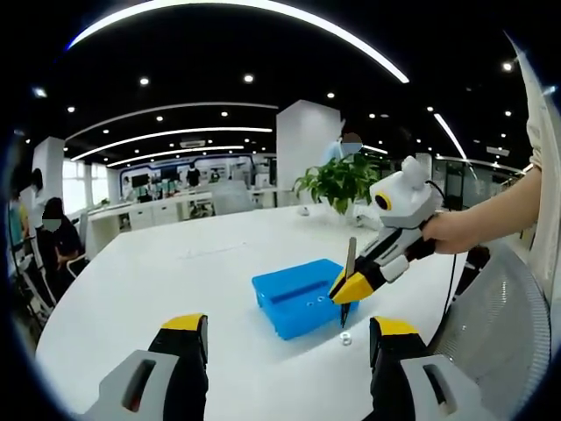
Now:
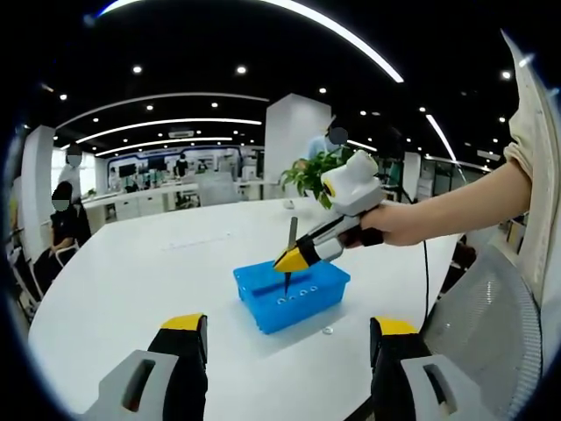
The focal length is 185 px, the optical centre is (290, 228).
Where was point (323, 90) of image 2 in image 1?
[331, 95]
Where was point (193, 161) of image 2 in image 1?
[206, 170]
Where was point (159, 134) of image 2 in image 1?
[171, 144]
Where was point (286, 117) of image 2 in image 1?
[296, 123]
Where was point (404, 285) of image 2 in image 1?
[419, 288]
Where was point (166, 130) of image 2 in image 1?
[177, 140]
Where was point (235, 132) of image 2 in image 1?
[246, 140]
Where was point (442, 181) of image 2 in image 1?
[454, 181]
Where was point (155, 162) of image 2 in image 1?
[168, 172]
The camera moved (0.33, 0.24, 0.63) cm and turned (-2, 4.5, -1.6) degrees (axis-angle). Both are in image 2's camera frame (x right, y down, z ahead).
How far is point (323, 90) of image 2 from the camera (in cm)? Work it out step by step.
In image 1: (331, 95)
Lens distortion: too large to triangulate
Depth by eye ≈ 274.2 cm
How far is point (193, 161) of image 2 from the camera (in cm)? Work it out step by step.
In image 1: (206, 170)
Lens distortion: too large to triangulate
Depth by eye ≈ 444.7 cm
